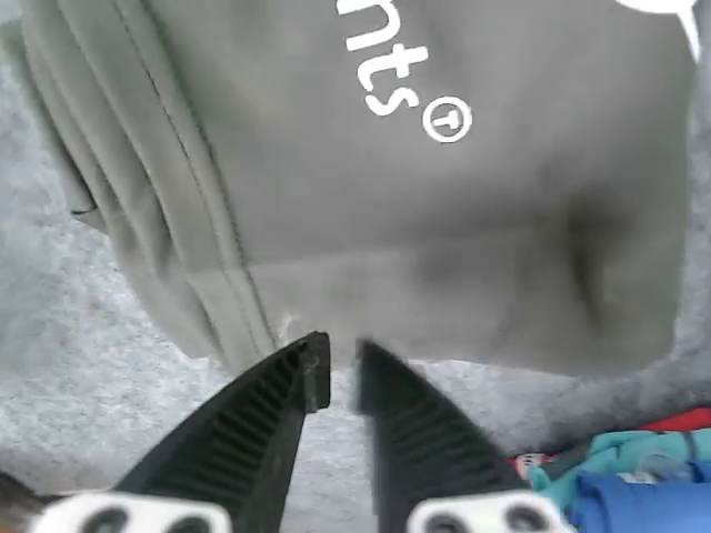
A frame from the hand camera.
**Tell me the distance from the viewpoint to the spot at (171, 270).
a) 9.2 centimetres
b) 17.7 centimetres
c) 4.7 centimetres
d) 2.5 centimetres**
b

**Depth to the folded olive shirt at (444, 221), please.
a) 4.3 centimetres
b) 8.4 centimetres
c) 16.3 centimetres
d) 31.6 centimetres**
c

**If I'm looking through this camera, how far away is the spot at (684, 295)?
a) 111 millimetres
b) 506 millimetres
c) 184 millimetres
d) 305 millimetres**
c

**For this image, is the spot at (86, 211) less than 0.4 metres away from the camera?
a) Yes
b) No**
a

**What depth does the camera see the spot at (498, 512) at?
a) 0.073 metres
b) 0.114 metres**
a

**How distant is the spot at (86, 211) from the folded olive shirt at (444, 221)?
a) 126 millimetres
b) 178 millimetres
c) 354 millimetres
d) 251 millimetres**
a

